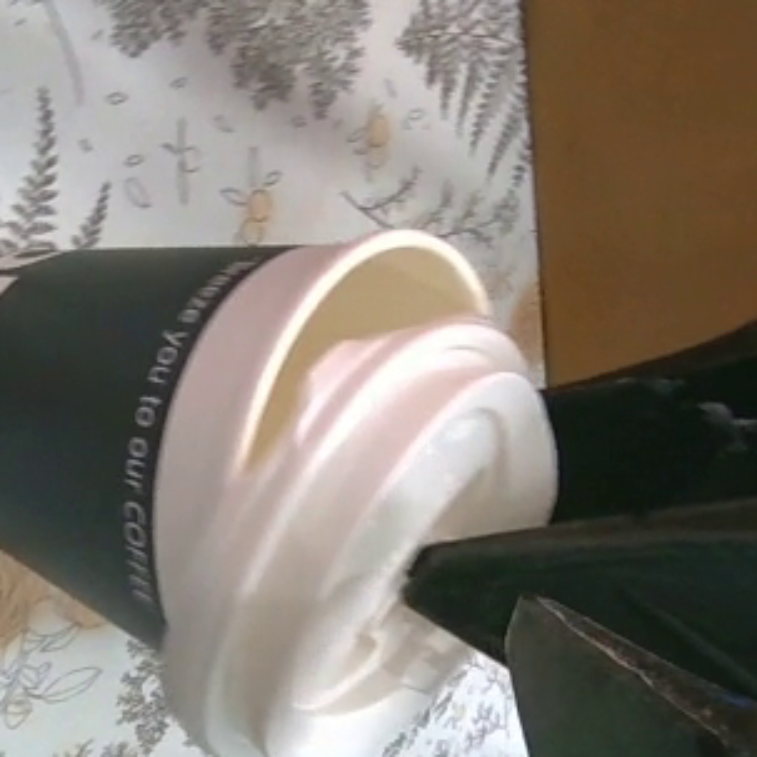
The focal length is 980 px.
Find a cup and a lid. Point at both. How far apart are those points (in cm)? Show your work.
Cup: pixel (221, 440), depth ≈ 13.7 cm
Lid: pixel (298, 663), depth ≈ 14.9 cm
Gap across the image ≈ 3.5 cm
Depth gap = 14.9 - 13.7 = 1.2 cm
Straight-line distance = √(gap across the image² + depth gap²) = √(3.5² + 1.2²) = 3.7 cm
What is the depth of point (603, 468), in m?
0.22
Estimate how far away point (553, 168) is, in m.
0.40
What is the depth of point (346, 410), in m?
0.14
